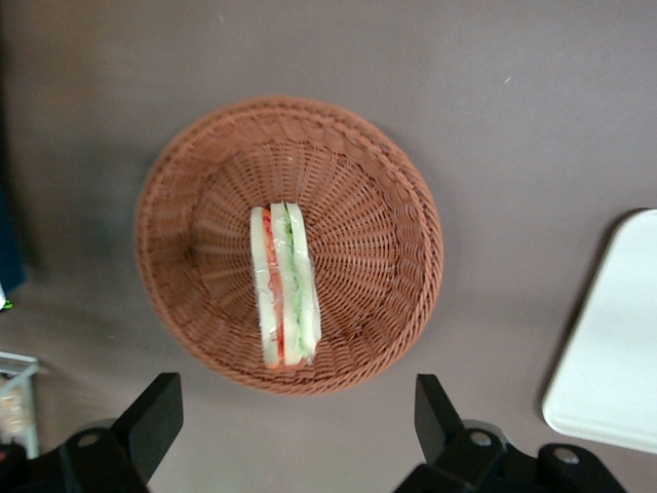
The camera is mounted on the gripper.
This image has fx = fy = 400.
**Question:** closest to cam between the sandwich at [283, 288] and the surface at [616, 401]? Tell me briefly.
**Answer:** Going with the sandwich at [283, 288].

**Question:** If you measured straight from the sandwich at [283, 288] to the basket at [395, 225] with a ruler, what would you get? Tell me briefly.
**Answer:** About 13.1 centimeters.

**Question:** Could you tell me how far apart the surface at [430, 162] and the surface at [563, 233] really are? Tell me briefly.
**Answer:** About 15.0 centimeters.

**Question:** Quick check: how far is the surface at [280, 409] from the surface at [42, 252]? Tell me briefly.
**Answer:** The distance is about 33.4 centimeters.

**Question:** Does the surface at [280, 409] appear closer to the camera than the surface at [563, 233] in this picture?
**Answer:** no

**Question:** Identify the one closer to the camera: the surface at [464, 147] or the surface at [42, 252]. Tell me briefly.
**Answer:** The surface at [464, 147], by the look of it.

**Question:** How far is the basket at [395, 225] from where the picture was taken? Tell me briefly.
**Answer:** Maybe 39.6 centimeters.

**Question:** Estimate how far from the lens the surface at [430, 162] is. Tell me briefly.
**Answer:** Depth: 38.3 centimeters.

